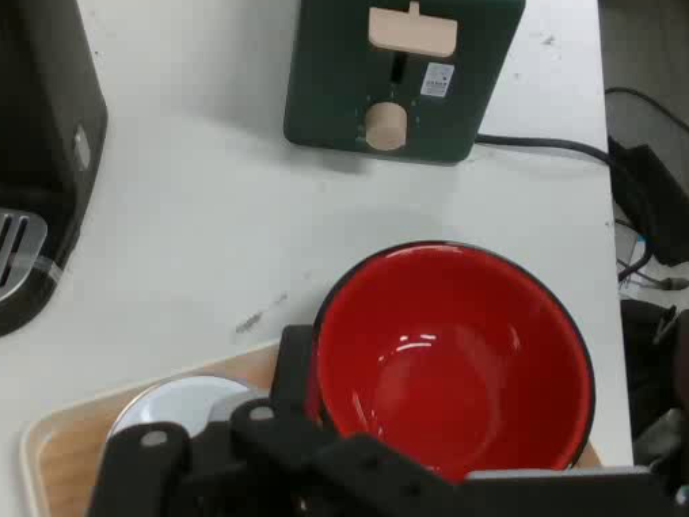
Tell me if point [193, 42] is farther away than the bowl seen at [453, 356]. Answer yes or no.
Yes
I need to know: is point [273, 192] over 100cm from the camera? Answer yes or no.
No
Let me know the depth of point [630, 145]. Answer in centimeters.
Approx. 136.3cm
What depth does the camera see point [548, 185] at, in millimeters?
Approx. 595mm
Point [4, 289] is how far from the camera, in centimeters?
Approx. 47.3cm
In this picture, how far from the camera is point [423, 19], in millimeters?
Approx. 456mm
